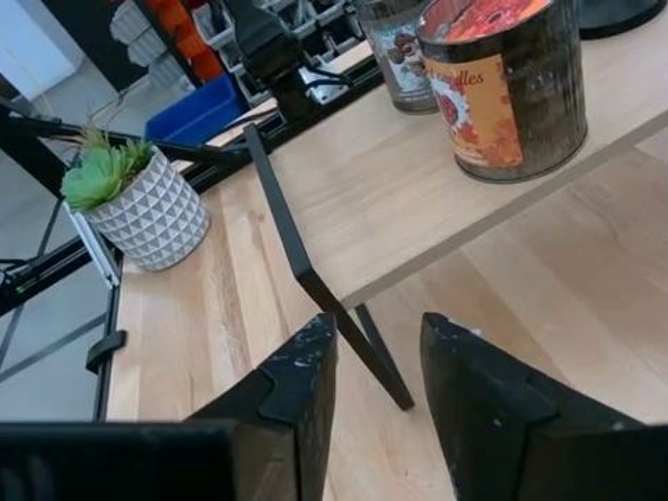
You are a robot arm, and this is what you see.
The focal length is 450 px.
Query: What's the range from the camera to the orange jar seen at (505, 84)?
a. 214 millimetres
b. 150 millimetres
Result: a
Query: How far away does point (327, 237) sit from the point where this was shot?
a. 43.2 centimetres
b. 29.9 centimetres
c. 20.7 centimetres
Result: b
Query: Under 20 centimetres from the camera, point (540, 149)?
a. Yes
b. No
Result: b
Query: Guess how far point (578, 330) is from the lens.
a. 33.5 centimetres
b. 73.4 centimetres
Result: a
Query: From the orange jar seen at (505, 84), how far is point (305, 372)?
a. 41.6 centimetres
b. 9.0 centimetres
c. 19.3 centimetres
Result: c
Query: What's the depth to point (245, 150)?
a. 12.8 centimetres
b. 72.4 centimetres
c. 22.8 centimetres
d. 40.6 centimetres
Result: b
